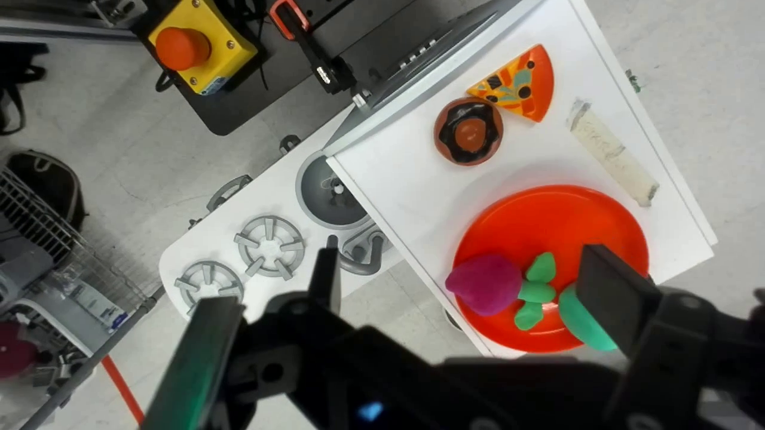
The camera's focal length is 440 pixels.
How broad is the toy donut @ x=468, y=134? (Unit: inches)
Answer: I'd say 2.3 inches.
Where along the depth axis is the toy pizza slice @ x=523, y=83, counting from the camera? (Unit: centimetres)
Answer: Maybe 36.5 centimetres.
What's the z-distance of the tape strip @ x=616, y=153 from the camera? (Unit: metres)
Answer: It's 0.396 metres away.
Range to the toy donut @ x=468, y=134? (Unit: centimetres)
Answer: 37.5 centimetres from the camera.
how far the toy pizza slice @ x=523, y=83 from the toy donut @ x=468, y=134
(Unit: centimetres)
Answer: Close to 6.0 centimetres.
